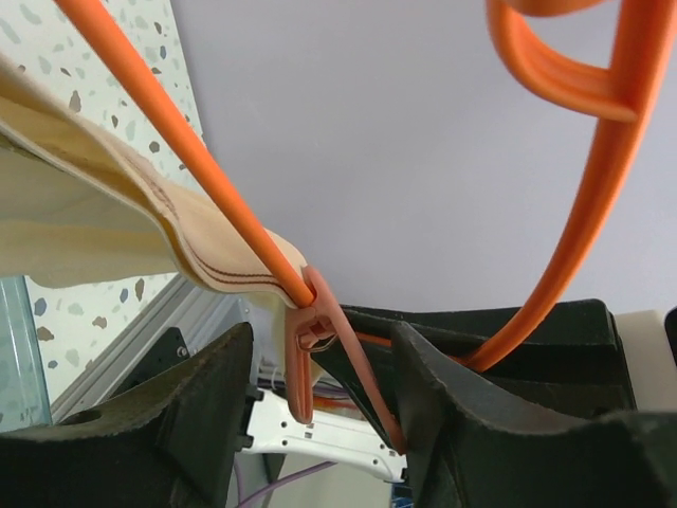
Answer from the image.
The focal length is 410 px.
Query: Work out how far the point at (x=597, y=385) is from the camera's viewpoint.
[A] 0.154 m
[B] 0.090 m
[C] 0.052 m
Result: A
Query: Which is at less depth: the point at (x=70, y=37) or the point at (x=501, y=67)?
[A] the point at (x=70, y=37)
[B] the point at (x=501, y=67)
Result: A
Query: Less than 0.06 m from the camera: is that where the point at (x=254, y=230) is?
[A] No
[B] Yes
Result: A
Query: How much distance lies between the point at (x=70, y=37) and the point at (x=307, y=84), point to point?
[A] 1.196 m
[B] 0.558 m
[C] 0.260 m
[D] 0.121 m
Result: C
